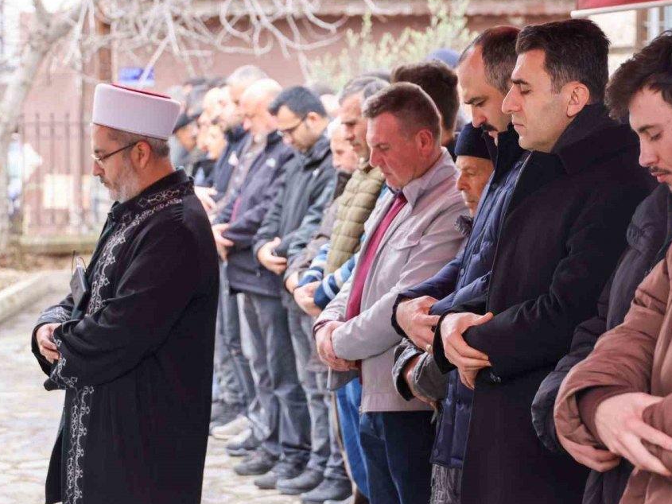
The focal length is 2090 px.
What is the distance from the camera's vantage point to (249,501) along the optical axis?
11.8 meters

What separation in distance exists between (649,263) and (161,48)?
19.4m

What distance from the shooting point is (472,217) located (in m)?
7.89

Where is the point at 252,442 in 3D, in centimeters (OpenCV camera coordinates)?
(-55, 125, 1373)

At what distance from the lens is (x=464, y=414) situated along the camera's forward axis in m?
6.84

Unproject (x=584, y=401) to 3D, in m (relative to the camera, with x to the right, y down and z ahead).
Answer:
(0.58, 0.35, 4.90)

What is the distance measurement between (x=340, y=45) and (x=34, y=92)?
6.67m

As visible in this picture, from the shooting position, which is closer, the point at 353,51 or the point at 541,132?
the point at 541,132

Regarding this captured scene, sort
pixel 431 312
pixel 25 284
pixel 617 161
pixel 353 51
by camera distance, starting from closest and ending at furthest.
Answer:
pixel 617 161 < pixel 431 312 < pixel 25 284 < pixel 353 51

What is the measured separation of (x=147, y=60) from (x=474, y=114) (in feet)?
110

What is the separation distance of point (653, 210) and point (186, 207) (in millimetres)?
2801

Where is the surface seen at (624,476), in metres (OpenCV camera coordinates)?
(0.70, 0.55, 5.09)

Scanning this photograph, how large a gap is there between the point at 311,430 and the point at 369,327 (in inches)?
165

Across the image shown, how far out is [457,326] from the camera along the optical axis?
6.43 m

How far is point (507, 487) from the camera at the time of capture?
6103 mm

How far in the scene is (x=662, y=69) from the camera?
5.29 meters

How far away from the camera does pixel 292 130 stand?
1263 cm

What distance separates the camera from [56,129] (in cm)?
4420

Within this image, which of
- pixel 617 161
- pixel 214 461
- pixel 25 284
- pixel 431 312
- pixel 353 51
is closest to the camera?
pixel 617 161

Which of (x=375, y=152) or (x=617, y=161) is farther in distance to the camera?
(x=375, y=152)

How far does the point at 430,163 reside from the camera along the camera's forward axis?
8592mm

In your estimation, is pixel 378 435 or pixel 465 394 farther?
pixel 378 435

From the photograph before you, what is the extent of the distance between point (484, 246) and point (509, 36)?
86 centimetres
